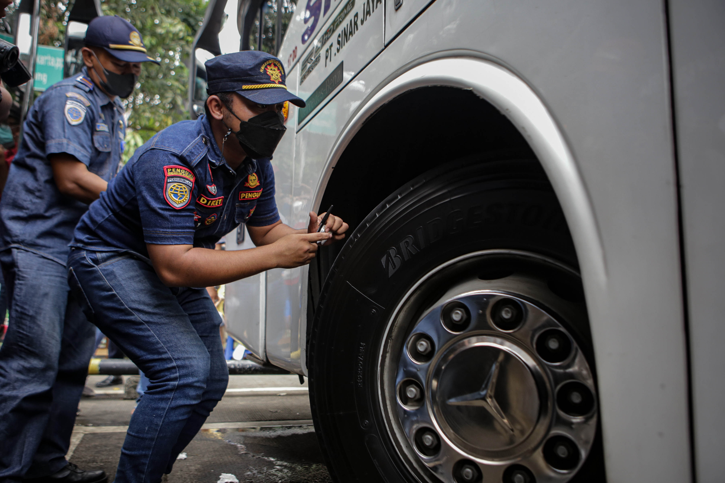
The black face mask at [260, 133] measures 0.16 m across.
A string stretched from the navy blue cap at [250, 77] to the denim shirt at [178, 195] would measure 0.33 m.
